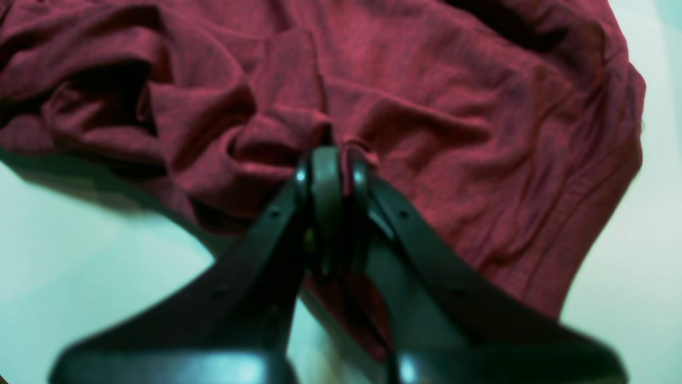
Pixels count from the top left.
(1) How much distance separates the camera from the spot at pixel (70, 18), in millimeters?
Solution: 116
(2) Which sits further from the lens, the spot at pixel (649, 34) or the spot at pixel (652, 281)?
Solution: spot at pixel (649, 34)
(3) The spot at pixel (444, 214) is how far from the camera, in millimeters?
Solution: 130
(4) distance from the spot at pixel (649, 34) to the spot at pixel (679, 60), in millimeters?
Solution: 27
